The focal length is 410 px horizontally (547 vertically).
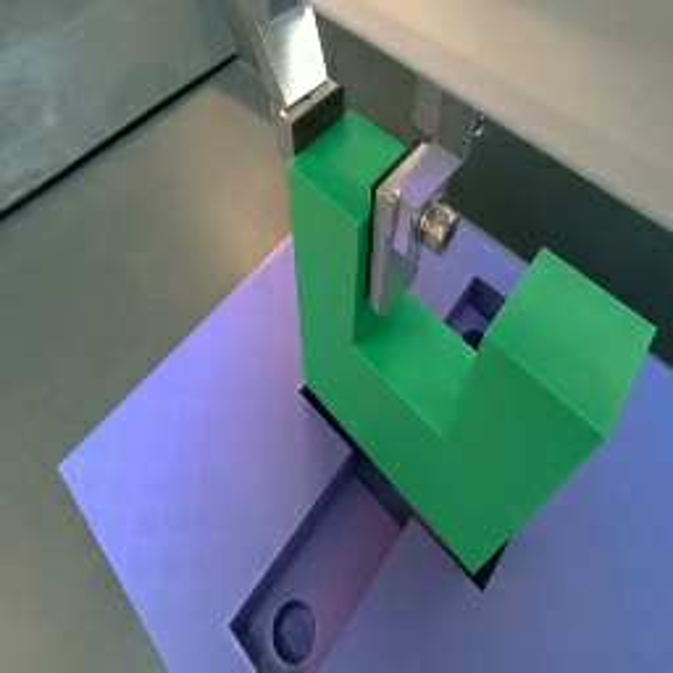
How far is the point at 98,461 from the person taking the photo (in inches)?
7.46

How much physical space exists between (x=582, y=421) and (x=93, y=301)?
312mm

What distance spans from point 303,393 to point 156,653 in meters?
0.121

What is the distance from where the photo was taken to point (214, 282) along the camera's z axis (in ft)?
1.001

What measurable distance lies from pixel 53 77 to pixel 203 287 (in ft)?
0.698

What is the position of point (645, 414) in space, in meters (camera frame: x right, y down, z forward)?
(0.153, 0.028, 0.196)

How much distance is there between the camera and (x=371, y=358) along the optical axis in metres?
0.152

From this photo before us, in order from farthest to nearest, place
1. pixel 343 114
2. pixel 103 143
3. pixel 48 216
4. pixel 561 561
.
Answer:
pixel 103 143, pixel 48 216, pixel 561 561, pixel 343 114

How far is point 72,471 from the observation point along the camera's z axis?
0.614 ft

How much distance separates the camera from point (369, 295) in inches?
5.55

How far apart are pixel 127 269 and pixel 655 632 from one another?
343mm

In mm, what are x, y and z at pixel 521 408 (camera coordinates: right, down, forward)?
(49, 14, 104)

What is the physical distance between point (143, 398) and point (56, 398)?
0.343 feet

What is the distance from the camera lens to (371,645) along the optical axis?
0.156 metres

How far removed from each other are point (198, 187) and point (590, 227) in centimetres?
30.2

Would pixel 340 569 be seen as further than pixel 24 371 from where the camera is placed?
No

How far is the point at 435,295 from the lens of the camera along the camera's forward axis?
23.0cm

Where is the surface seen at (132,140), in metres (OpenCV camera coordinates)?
(-0.184, -0.138, 0.383)

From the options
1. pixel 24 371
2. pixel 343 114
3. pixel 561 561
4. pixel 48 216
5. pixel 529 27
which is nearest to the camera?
pixel 529 27

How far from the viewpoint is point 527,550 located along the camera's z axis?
17.0cm

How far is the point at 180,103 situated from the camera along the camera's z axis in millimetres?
407

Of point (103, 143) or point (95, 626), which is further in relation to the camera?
point (103, 143)

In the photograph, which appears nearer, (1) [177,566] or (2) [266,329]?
(1) [177,566]
